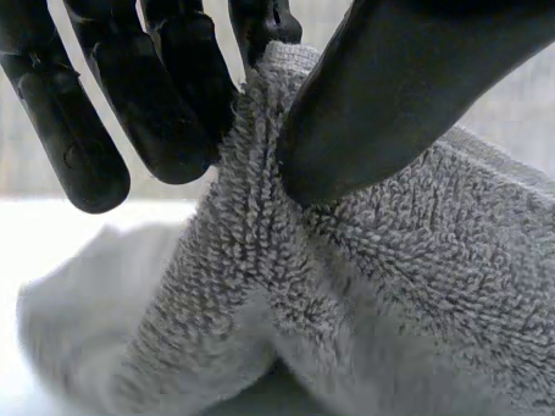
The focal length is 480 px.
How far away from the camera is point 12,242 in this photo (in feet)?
1.40

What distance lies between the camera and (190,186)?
0.62 metres

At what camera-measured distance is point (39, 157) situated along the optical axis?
1.883ft

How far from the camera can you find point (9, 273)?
35.6 cm

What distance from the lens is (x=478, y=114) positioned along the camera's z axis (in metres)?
0.68

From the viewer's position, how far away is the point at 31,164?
0.57 m

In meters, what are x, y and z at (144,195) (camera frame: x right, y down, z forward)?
(-0.173, -0.016, 0.610)

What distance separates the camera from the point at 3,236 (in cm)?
44.0

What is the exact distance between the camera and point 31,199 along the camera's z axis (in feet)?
1.90

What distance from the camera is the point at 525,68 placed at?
67.4 cm
